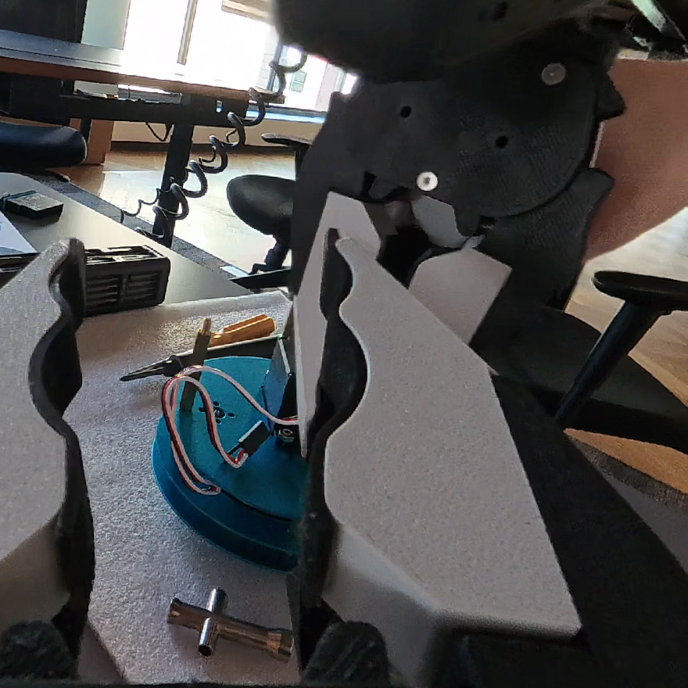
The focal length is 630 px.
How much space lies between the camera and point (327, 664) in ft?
0.203

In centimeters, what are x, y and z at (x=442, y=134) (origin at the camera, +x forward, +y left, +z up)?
(19.5, -2.6, 6.3)

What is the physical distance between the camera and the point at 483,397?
0.095 meters

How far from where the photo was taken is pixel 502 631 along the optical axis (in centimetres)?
6.8

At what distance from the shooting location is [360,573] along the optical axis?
7.2cm

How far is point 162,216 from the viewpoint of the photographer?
2.412m

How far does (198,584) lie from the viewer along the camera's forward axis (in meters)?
0.251

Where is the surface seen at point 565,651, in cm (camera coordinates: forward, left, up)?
(6.8, -1.9, -2.8)

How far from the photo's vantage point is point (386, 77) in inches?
4.74

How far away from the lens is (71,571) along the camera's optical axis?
0.071 m

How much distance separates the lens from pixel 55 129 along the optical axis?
201.8 centimetres
